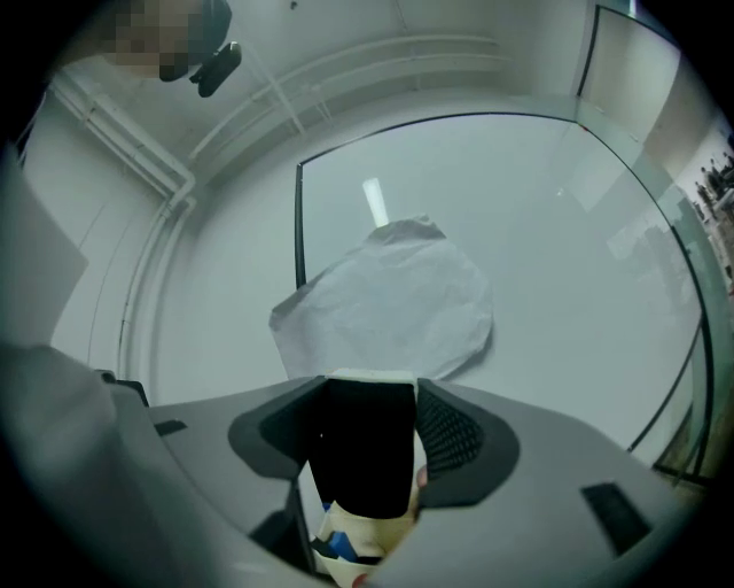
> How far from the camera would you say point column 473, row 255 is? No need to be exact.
221mm
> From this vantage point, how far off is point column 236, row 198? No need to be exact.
1304mm
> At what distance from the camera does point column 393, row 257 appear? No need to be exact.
237mm
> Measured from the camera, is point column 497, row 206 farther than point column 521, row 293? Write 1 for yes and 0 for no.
1
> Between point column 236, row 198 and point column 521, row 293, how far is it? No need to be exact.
2075mm
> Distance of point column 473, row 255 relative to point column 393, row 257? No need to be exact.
113mm
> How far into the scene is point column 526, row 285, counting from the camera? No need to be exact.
189mm
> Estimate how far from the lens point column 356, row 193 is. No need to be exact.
324mm
